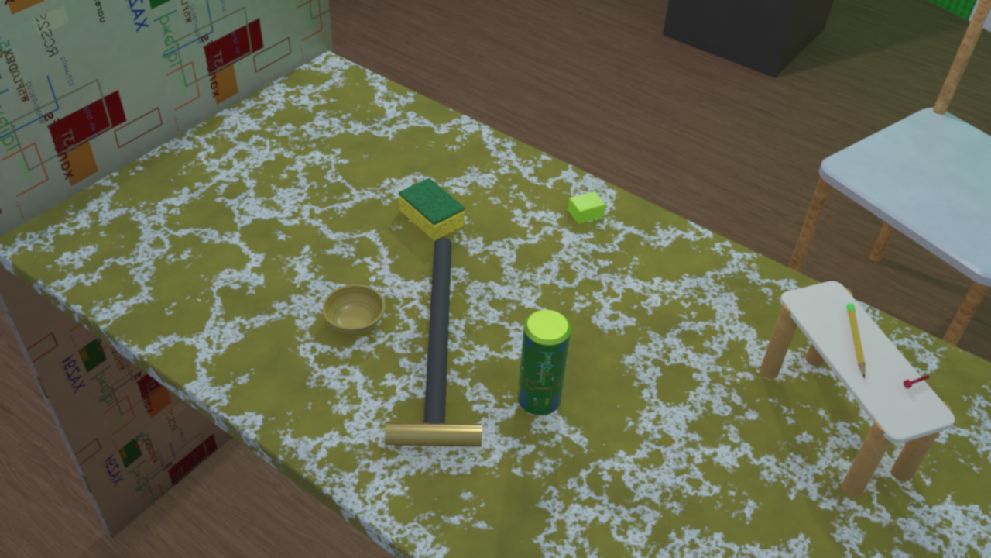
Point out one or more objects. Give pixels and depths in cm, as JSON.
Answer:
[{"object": "pencil", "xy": [856, 338], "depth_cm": 106.6}, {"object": "block", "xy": [586, 207], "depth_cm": 137.5}]

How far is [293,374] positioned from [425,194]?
0.346 meters

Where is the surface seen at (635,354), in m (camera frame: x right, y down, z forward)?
(0.178, 0.096, 1.207)

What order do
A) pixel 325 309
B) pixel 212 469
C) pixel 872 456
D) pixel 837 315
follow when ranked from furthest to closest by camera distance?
pixel 212 469 > pixel 325 309 > pixel 837 315 > pixel 872 456

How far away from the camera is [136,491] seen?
5.969 ft

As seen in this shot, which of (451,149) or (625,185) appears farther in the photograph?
(625,185)

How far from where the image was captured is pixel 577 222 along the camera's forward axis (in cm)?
138.6

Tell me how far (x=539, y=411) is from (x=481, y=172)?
47.6 centimetres

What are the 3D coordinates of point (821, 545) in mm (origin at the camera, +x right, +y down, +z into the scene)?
(351, 287, 1021)

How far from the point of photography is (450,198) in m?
1.361

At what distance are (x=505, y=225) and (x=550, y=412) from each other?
34.7cm

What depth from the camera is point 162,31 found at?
138.4 cm

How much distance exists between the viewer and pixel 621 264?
4.353ft

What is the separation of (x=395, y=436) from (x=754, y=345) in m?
0.483

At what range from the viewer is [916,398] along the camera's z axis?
101.7cm

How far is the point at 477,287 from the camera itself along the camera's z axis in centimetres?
128.2

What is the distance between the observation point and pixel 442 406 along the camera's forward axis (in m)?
1.108

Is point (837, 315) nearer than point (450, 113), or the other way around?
point (837, 315)
